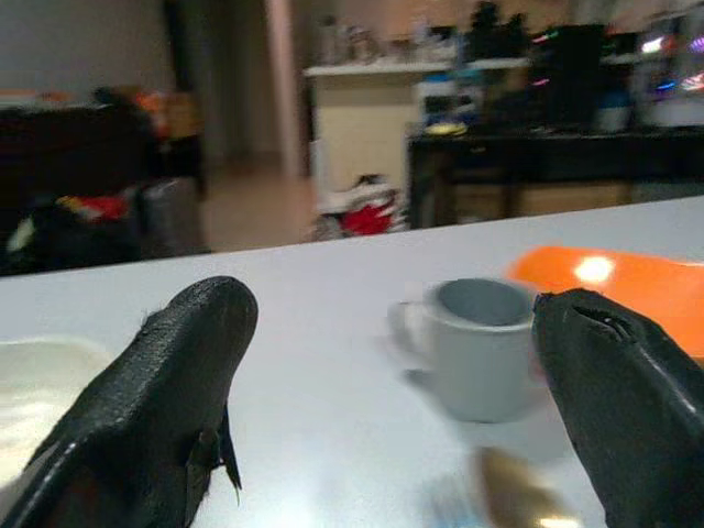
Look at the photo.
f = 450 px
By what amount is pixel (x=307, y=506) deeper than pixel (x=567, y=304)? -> 0.176 m
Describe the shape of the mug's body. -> The mug's body is roughly cylindrical with a round open top.
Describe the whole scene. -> Two black gripper fingers reach over a white table that holds a pale grey mug, an orange dish-like object, a whitish dish-like object at the left and a blurry shiny utensil near the bottom. Behind the table is a dim, cluttered room with dark furniture, a light-coloured counter and some colourful lights at the upper right.
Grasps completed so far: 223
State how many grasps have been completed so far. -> 223 grasps
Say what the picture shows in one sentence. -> The picture shows a gripper's two black fingers over a white table with a mug and other tableware-like items, in front of a cluttered room.
